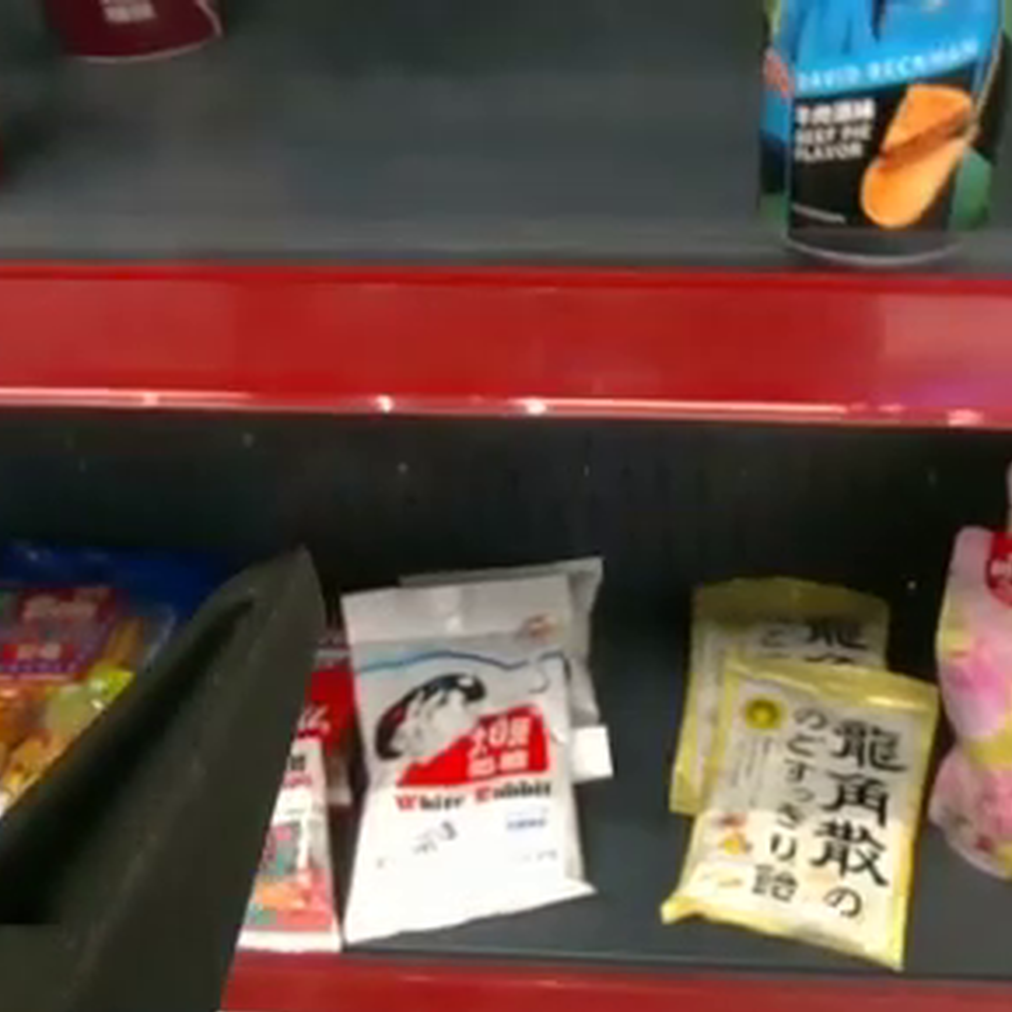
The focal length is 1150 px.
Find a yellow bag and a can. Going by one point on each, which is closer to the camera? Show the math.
Yellow bag: at (803, 828), depth ≈ 65.1 cm
Can: at (884, 68), depth ≈ 28.2 cm
Depths: 28.2 < 65.1
Closer to the camera: can
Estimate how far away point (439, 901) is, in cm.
63.5
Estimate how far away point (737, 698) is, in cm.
71.1
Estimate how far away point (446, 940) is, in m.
0.628
